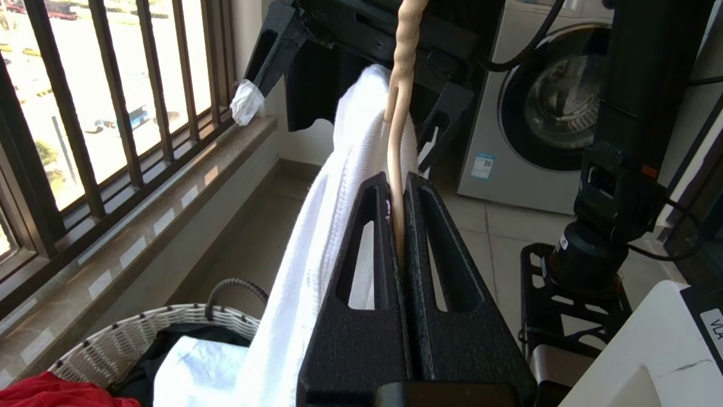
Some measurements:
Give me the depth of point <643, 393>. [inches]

It's about 11.8 in away.

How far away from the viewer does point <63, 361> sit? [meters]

It's roughly 0.580 m from the lens.

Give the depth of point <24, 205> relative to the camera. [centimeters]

Roughly 67.6 cm.

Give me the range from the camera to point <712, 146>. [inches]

Somewhere near 54.4 in.

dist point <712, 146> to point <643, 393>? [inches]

Approximately 58.4 in.

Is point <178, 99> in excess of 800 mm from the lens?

Yes

